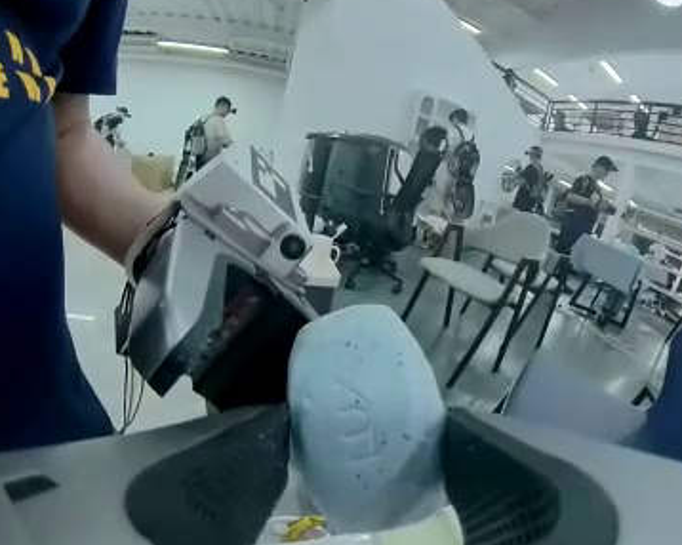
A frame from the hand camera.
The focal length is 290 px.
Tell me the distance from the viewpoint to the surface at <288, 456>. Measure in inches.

Roughly 3.7 inches.

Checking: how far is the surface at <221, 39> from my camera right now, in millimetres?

Roughly 3321 millimetres.

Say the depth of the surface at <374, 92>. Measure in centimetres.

Roughly 268.3 centimetres.

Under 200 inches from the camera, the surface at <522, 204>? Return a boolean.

True

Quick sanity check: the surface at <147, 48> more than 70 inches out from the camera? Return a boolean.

True

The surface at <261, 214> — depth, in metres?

Roughly 0.174 metres.

